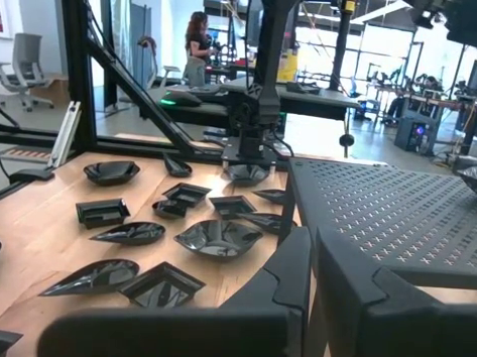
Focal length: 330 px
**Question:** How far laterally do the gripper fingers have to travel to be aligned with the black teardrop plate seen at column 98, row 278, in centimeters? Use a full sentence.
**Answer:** To be in line with the black teardrop plate seen at column 98, row 278, the fingertips should slide 19.8 centimeters left.

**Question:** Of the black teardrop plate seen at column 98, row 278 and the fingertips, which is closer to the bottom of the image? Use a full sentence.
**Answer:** The black teardrop plate seen at column 98, row 278 is nearer the bottom of the image than the fingertips.

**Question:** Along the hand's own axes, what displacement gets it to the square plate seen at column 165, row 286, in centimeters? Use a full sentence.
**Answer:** The hand-frame displacement from the fingertips to the square plate seen at column 165, row 286 is 13.3 centimeters left, 16.3 centimeters down and 18.5 centimeters forward.

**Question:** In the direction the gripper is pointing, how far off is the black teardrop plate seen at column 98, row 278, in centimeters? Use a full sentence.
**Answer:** The along-axis distance from the fingertips to the black teardrop plate seen at column 98, row 278 works out to 17.9 centimeters.

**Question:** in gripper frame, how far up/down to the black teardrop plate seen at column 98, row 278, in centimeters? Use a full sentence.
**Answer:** In the gripper frame, the vertical correction needed to align with the black teardrop plate seen at column 98, row 278 is 14.9 centimeters down.

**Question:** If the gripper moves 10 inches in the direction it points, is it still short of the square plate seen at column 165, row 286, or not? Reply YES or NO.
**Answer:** NO

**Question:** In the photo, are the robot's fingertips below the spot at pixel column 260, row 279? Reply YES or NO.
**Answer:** NO.

